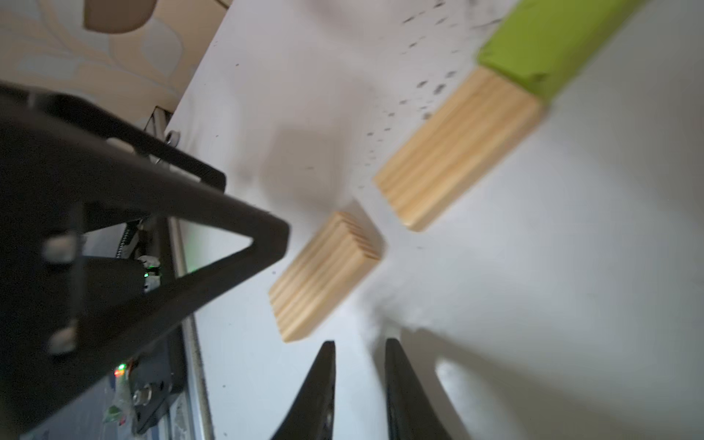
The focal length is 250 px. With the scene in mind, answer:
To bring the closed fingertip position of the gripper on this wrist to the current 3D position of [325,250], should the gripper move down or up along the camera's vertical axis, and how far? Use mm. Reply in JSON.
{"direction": "up", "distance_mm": 35}

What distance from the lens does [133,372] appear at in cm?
20.6

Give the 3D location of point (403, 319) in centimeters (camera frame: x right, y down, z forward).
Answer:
(2.0, 3.9, 10.1)

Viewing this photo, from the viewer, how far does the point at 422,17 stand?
129mm

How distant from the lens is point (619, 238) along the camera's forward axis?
71mm

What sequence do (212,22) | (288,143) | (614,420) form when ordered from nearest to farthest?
(614,420)
(288,143)
(212,22)

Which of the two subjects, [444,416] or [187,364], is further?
[187,364]

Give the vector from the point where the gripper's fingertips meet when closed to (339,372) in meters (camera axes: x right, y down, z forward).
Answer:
(-0.008, 0.016, 0.018)

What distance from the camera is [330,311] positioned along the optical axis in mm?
122

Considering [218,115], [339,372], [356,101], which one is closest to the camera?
[339,372]

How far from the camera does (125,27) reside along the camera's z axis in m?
0.347

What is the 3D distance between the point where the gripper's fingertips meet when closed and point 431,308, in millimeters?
33

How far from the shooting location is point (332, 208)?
0.136m

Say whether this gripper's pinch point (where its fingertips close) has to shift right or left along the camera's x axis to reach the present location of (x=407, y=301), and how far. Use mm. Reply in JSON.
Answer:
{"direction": "right", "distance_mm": 21}

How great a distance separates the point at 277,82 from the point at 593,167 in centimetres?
20.2

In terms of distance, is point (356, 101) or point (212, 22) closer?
point (356, 101)

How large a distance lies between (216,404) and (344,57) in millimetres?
223

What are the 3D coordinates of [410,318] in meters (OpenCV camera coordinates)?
(0.022, 0.039, 0.100)

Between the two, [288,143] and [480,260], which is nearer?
[480,260]

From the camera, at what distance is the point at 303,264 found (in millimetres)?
125

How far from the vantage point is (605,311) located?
70 millimetres

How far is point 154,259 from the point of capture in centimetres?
23.0

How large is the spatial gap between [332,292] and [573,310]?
0.086 m

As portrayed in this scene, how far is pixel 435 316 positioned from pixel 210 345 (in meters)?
0.163

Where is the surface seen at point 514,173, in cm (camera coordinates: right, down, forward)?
(5.7, -1.4, 8.9)

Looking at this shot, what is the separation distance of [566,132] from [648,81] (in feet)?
0.077

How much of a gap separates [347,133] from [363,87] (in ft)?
0.087
